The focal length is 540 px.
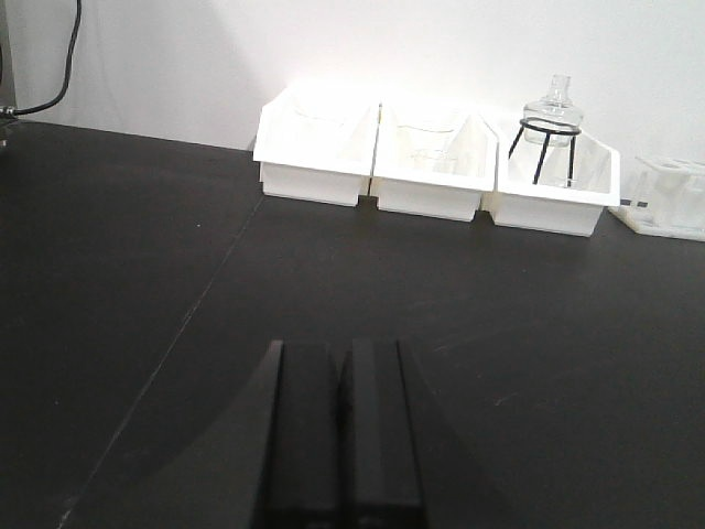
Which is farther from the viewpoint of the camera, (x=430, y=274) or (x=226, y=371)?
(x=430, y=274)

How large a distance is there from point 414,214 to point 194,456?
67.7 centimetres

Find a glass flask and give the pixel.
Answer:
[551,105]

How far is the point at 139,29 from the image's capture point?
0.87 m

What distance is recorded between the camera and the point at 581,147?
791mm

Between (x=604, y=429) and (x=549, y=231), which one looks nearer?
(x=604, y=429)

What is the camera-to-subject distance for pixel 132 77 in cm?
90.4

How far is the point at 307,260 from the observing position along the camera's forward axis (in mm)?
584

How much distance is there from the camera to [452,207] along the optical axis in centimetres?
73.1

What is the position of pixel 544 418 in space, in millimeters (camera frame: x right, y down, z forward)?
(148, 126, 395)

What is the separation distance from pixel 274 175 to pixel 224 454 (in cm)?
66.9

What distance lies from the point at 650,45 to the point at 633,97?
0.08 metres

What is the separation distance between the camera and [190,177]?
77.5cm

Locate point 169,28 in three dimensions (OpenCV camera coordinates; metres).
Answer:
(-0.266, -0.338, 0.865)

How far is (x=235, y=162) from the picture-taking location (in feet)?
2.83

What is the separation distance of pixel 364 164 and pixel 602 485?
460mm

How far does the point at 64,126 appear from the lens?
0.94 m

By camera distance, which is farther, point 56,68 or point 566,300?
point 56,68
